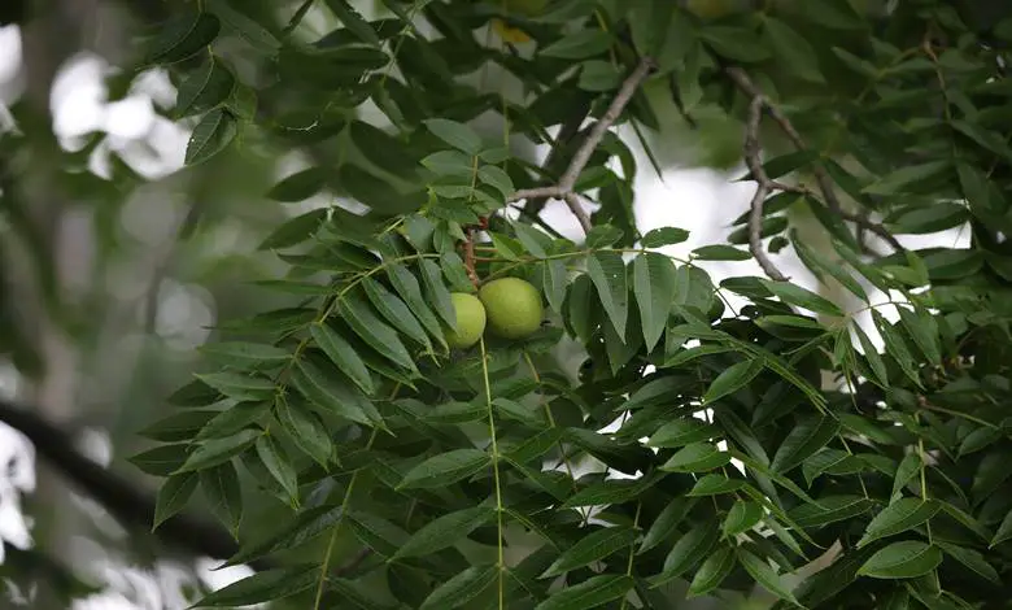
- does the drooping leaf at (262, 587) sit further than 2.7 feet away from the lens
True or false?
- True.
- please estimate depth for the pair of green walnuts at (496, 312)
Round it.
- 5 feet.
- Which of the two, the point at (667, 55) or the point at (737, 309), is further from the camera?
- The point at (667, 55).
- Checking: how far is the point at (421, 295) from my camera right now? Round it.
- 5 feet.
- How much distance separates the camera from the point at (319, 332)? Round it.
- 5 feet.
